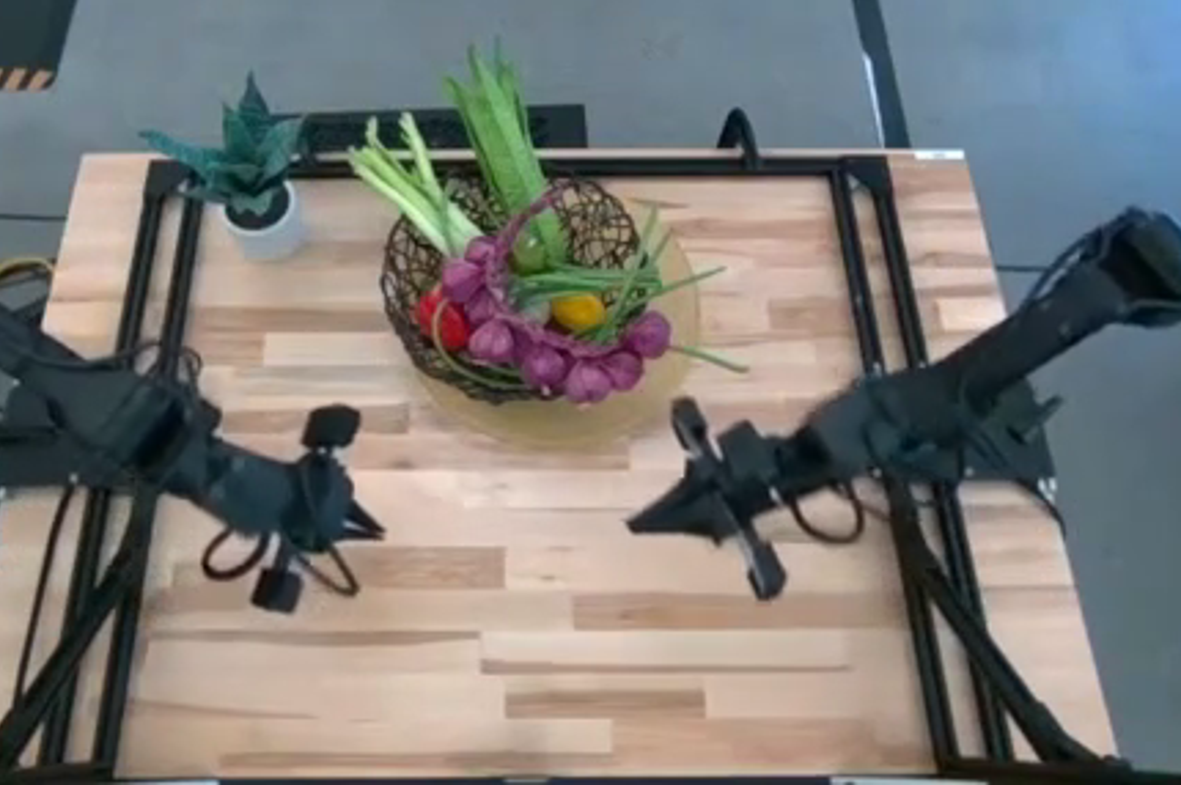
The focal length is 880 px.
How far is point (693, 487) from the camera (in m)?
0.74
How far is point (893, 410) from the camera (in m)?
0.68
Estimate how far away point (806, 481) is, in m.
0.73
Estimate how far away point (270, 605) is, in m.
0.72
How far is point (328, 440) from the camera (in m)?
0.78
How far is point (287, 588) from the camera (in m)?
0.73
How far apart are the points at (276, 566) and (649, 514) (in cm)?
32.0
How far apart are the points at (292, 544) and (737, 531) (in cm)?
38.1
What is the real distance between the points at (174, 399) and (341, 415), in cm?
15.5
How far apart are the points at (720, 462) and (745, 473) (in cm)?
7.2
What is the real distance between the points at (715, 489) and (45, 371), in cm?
55.2
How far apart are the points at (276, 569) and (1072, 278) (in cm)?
69.1
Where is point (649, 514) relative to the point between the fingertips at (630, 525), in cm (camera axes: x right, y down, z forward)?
1.6, -1.0, -0.4
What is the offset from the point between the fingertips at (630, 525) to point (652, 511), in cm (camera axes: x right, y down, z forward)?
1.8, -1.3, -0.4
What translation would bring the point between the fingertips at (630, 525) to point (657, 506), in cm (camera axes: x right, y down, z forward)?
2.3, -1.7, -0.3
